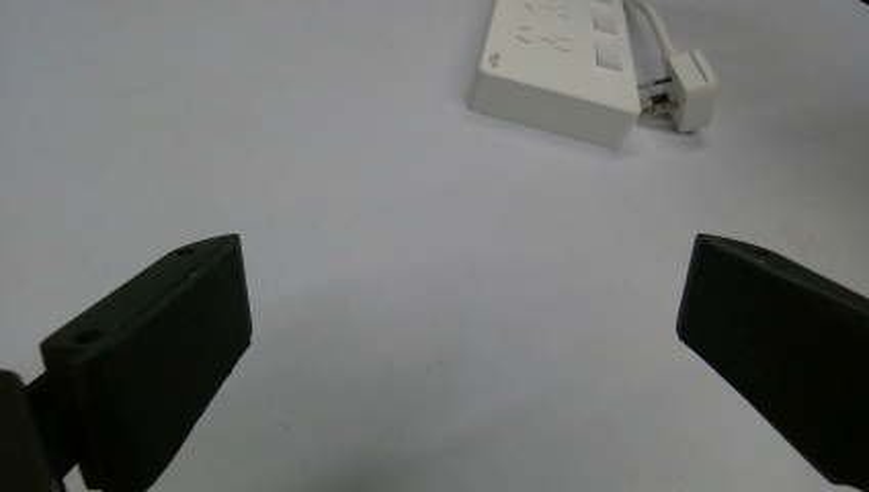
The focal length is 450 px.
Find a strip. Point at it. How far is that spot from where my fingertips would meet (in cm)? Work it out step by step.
Where the fingertips would meet: pixel (474, 254), depth ≈ 11.2 cm
Strip: pixel (558, 54), depth ≈ 24.7 cm
Forward = object depth - fingertip depth = 24.7 - 11.2 = 13.5 cm
Right of the fingertips ≈ 5.9 cm
Down from the fingertips ≈ -10.9 cm
Total distance = √(forward² + right² + down²) = √(13.5² + 5.9² + (-10.9)²) = 18.3 cm
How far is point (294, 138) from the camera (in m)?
0.204
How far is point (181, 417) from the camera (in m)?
0.068
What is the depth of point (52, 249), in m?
0.151
